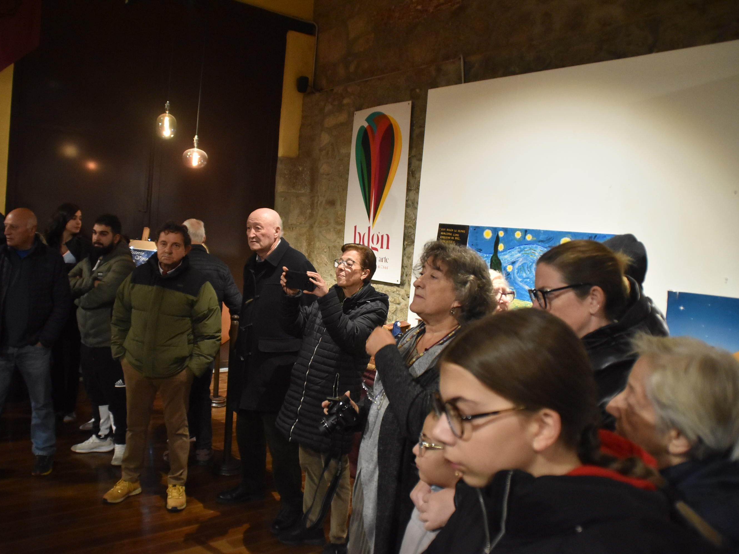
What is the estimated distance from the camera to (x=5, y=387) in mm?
3391

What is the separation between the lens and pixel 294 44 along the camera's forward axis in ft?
22.6

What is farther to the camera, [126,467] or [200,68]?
[200,68]

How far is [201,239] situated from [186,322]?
98cm

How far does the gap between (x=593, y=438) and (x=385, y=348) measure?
84 centimetres

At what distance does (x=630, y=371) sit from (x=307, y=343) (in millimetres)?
1846

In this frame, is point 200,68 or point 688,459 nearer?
point 688,459

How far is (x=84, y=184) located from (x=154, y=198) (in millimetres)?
707

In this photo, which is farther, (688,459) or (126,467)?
(126,467)

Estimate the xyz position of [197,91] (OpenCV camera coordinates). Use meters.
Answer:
(-1.92, -2.07, 6.32)

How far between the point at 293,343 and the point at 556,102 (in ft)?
8.67

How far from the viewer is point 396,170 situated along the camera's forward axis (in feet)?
18.5

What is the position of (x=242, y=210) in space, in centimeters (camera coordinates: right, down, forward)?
(-152, -79, 676)

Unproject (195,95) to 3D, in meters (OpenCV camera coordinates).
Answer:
(-1.94, -2.02, 6.31)

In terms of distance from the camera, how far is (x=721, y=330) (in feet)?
10.6

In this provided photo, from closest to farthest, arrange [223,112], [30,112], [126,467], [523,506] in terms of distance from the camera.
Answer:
[523,506]
[126,467]
[30,112]
[223,112]

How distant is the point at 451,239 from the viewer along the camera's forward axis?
4899 millimetres

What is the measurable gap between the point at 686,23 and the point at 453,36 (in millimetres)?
2085

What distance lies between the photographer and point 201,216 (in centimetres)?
650

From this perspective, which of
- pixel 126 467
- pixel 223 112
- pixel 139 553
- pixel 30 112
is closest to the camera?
pixel 139 553

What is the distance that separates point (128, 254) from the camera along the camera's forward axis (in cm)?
407

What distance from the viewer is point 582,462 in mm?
901

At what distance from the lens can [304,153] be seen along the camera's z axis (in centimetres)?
697
